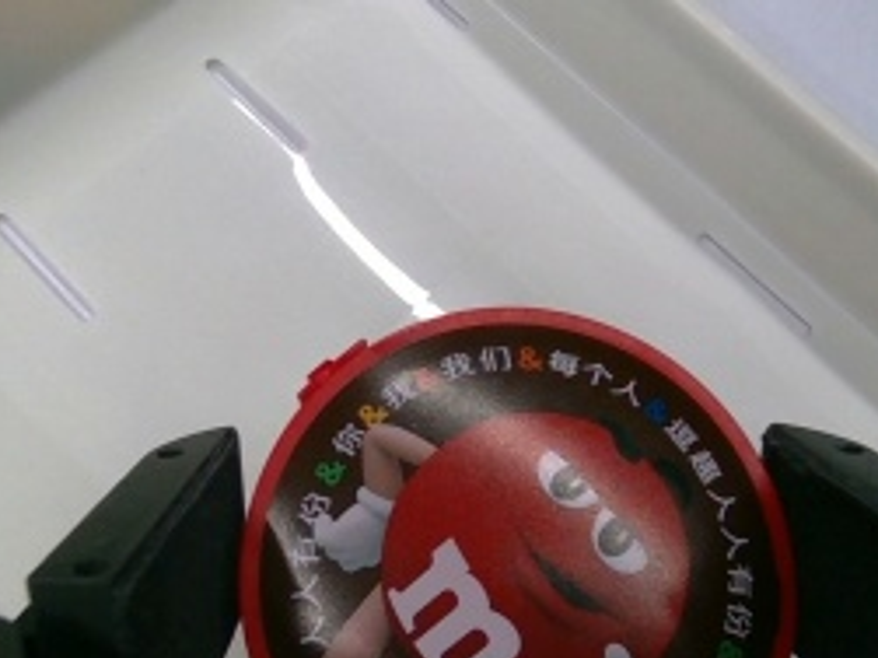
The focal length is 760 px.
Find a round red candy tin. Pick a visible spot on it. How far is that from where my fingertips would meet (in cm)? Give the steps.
Where the fingertips would meet: at (492, 478), depth ≈ 11.2 cm
Round red candy tin: at (515, 568), depth ≈ 7.4 cm
Ahead = object depth - fingertip depth = 7.4 - 11.2 = -3.8 cm
Right of the fingertips ≈ -0.1 cm
Down from the fingertips ≈ 0.6 cm
Total distance = sqrt(ahead^2 + right^2 + down^2) = sqrt((-3.8)^2 + (-0.1)^2 + 0.6^2) = 3.8 cm
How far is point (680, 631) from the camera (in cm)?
7.6
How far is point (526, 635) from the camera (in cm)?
8.3
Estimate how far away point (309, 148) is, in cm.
18.4
